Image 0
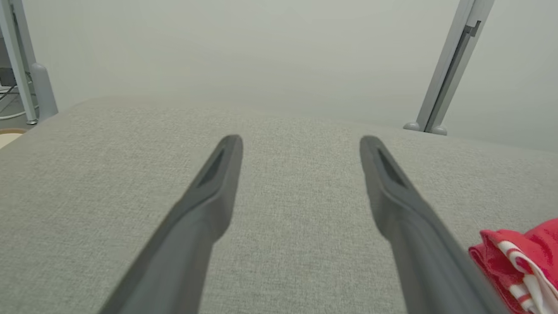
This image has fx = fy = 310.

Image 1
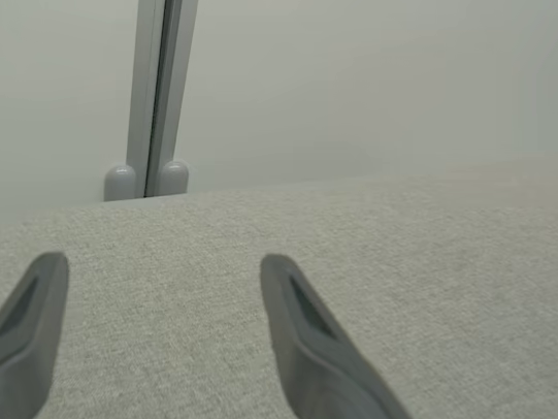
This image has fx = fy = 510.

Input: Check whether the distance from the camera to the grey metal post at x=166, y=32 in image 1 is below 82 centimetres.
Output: Yes
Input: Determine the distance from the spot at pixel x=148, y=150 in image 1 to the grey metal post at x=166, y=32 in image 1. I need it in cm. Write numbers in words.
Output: Fourteen centimetres
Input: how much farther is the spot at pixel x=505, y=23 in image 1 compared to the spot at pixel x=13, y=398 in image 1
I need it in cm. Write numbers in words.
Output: Seventy-four centimetres
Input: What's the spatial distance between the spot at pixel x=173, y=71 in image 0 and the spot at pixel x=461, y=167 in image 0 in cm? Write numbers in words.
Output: Sixty-nine centimetres
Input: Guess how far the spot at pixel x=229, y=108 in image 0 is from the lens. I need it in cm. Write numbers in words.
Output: Forty-seven centimetres
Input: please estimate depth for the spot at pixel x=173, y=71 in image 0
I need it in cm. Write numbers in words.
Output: Seventy-eight centimetres
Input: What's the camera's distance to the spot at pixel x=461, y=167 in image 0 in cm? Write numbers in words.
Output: Thirty-seven centimetres
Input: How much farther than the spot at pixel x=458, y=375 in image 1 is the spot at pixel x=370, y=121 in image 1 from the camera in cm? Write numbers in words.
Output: Fifty-five centimetres
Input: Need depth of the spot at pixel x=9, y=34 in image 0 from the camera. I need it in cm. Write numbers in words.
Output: Eighty centimetres
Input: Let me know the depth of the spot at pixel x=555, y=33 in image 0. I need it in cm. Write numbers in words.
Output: Fifty-eight centimetres
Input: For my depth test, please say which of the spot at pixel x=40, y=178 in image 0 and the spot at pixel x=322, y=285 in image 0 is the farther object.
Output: The spot at pixel x=40, y=178 in image 0
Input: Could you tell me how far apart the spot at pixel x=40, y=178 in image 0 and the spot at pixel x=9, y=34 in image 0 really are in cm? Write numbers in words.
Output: Seventy-five centimetres
